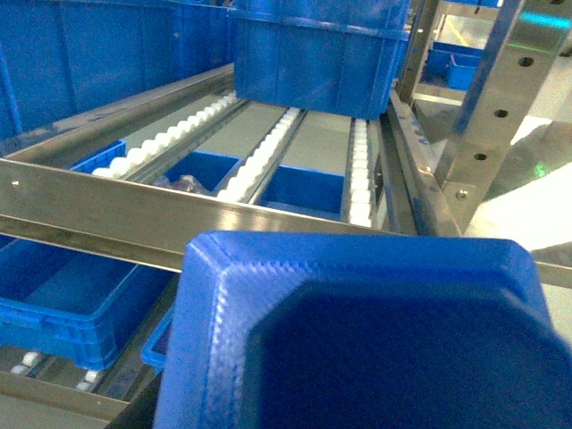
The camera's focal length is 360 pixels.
**Question:** Judging by depth only, is the roller shelf at [268, 160] nearer to the viewer than pixel [403, 121]?
**Answer:** Yes.

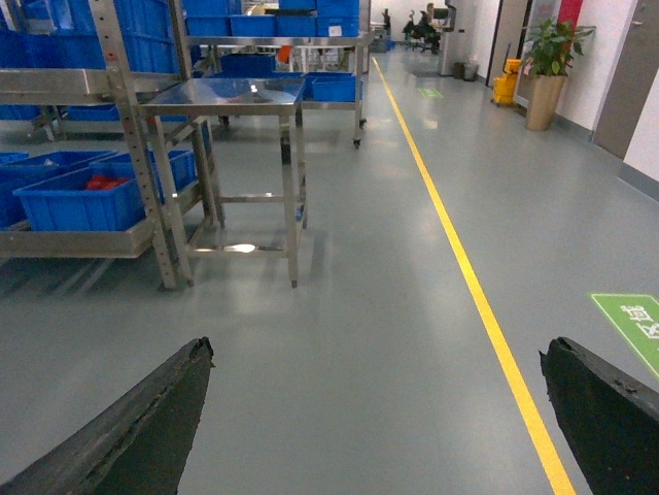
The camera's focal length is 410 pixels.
**Question:** Judging by depth only, is pixel [152, 76] nearer to the viewer than pixel [221, 218]?
**Answer:** Yes.

